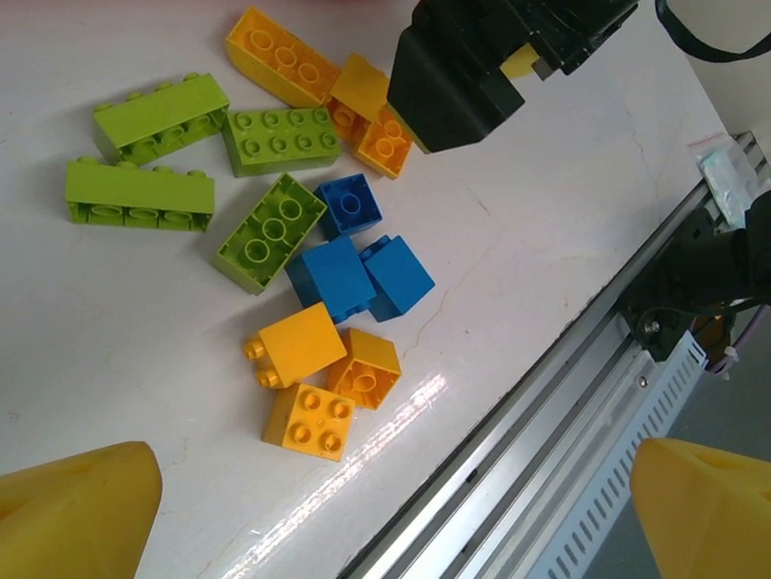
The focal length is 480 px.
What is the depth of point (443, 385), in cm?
31.5
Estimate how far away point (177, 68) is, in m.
0.273
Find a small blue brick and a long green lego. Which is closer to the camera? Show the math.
Small blue brick: at (349, 198), depth ≈ 28.6 cm
Long green lego: at (140, 129), depth ≈ 22.6 cm
Compare the depths: 22.6 < 28.6
Closer to the camera: long green lego
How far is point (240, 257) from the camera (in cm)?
25.4
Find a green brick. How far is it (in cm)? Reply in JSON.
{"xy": [122, 193], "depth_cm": 21.7}
